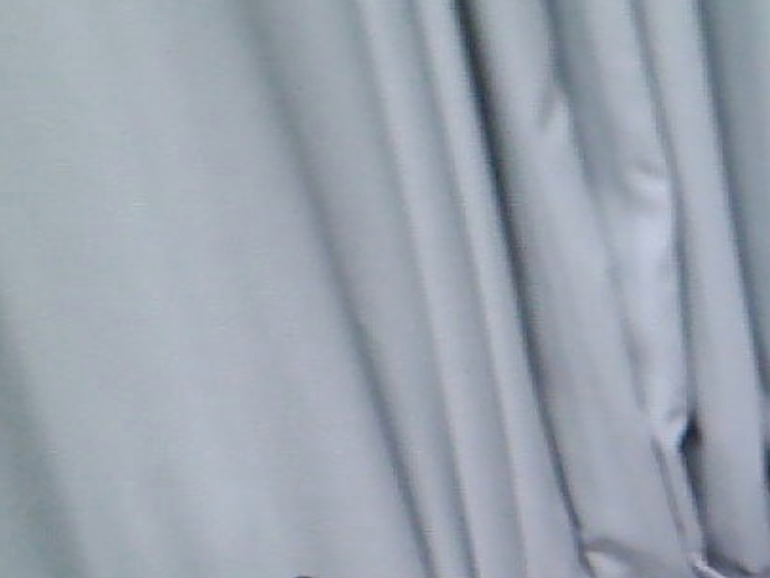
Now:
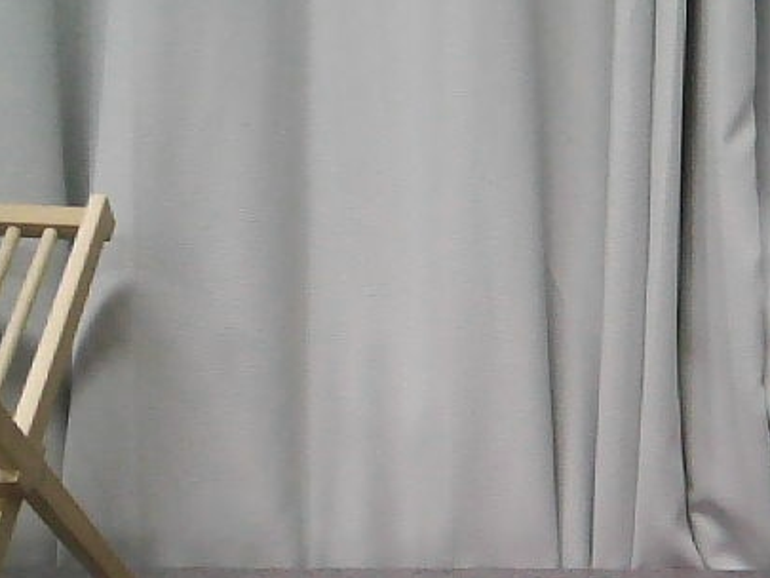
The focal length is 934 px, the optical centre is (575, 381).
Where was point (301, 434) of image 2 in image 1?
out of view
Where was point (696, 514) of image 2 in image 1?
[593, 553]
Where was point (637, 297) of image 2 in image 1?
[477, 339]
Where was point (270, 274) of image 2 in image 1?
out of view
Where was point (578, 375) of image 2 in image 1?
[425, 439]
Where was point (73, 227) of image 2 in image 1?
out of view
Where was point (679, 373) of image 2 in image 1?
[541, 409]
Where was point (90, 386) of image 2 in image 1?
out of view
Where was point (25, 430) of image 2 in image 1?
out of view
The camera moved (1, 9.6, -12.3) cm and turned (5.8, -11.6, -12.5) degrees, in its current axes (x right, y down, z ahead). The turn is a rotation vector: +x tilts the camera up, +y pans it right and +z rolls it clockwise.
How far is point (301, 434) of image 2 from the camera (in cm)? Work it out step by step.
In image 1: out of view, so can't triangulate
Depth ≈ 73.1 cm
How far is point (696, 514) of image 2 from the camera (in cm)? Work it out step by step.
In image 1: (593, 553)
Lens distortion: small
Corrected for the turn = (593, 553) rotated by (-5.8, 11.6, 12.5) degrees = (736, 678)
Shift in y = 678 − 514 = 164 px
Pixels from centre = 678 − 381 = 297 px
Depth = (focal length × move down − pixels from centre × move ahead) / shift = (934 × 9.6 − 297 × (-12.3)) / 164 = (8966.4 − (-3653.1)) / 164 = 12619.5 / 164 = 76.9 cm
